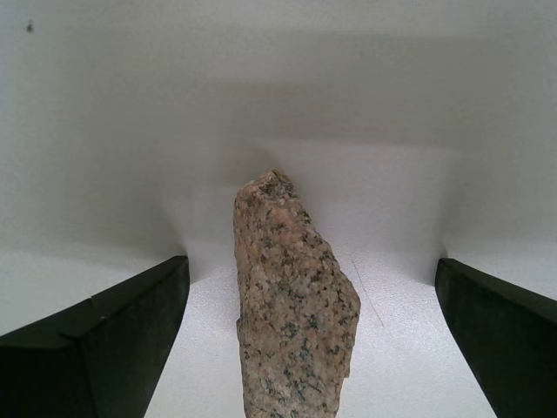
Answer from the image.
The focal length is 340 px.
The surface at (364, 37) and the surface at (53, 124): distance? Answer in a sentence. The direct distance between the surface at (364, 37) and the surface at (53, 124) works out to 0.091 m.
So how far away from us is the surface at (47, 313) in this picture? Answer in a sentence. The surface at (47, 313) appears at a camera distance of 0.113 m.
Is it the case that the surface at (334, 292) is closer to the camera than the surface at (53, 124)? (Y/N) Y
